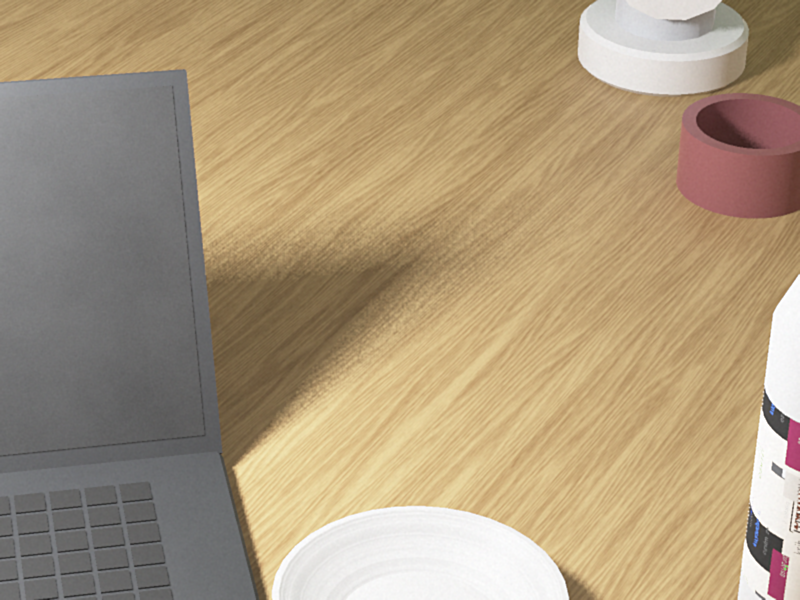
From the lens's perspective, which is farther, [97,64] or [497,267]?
[97,64]

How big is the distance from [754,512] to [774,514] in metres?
0.02

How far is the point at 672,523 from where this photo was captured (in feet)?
4.12

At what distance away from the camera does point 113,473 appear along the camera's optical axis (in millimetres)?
1262

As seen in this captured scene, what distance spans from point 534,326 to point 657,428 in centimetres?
12.8

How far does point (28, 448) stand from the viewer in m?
1.26

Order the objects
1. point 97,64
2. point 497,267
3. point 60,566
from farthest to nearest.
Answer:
point 97,64 → point 497,267 → point 60,566

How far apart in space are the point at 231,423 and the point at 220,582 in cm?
16.4

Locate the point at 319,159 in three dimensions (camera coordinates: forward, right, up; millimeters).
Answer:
(1612, -57, 99)

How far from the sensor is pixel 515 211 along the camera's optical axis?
155.4 centimetres

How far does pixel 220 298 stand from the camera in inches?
56.98

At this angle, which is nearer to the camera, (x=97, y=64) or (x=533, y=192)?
(x=533, y=192)

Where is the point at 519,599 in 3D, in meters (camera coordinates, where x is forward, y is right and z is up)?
(1.179, 0.061, -0.154)

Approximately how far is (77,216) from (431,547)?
0.889ft

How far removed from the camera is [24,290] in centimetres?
126.6

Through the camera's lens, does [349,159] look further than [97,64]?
No

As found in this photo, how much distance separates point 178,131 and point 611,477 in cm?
31.1

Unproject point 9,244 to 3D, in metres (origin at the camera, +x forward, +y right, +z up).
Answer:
(1.266, -0.216, 0.031)

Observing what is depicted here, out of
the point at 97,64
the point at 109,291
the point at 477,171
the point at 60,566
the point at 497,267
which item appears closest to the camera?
the point at 60,566

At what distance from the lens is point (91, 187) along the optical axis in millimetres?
1276

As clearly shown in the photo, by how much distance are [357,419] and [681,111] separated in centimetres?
47.3

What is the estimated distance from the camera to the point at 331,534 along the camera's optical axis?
3.952 ft

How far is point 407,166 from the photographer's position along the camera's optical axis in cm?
160.6
